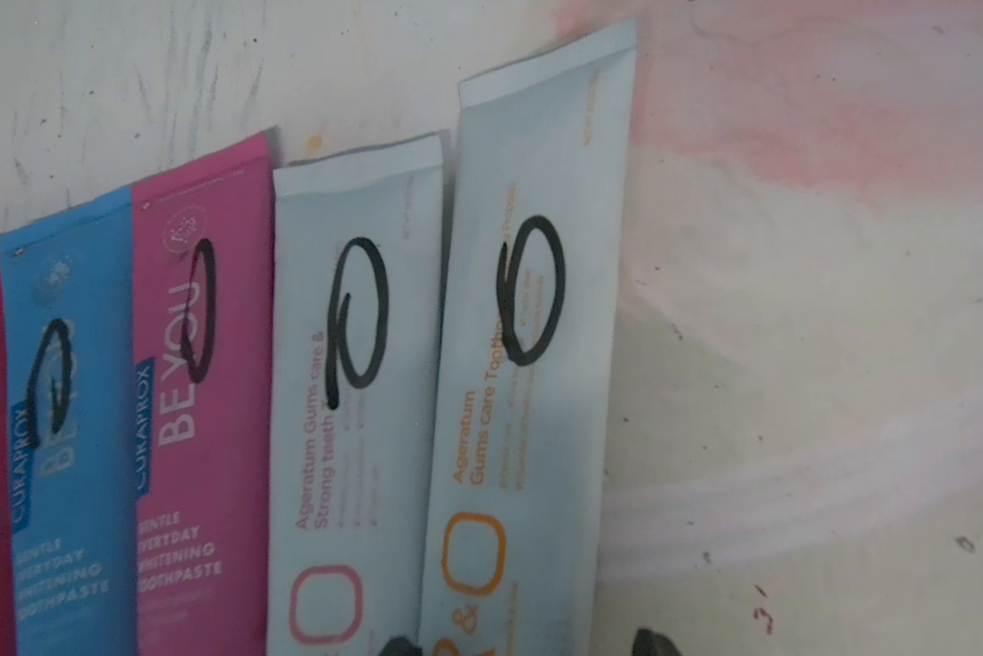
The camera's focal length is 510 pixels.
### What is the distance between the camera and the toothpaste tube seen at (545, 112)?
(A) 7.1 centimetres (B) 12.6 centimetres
(B) 12.6 centimetres

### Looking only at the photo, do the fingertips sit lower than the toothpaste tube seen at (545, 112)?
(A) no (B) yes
(B) yes

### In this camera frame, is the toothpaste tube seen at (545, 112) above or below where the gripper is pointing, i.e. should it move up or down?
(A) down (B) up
(B) up

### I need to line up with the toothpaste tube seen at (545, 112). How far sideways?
right: 0.4 centimetres

